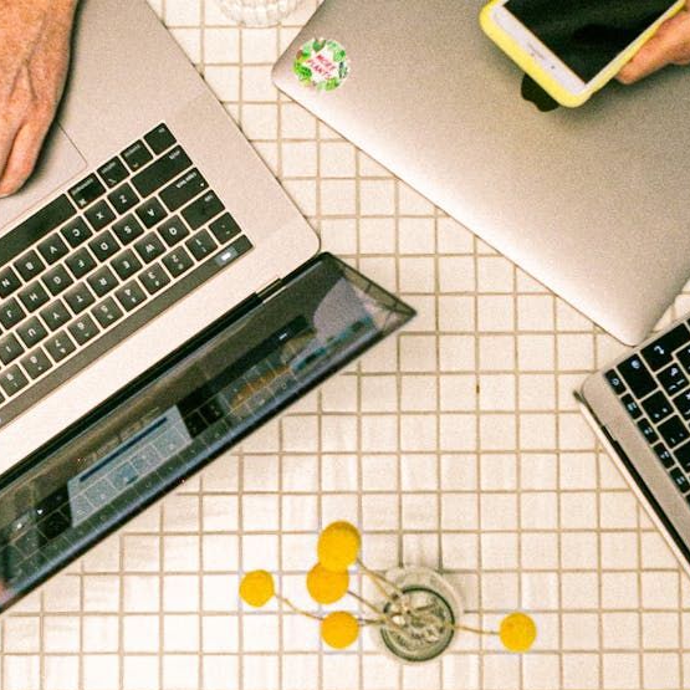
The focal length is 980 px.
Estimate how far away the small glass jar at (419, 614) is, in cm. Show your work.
Endpoints: (419, 566), (419, 663)
Physical size ≈ 9.5 cm
Size in the image = 663 − 566 = 97 px
Depth = focal length × physical size / size in the image = 980 × 9.5 / 97 = 96.0 cm
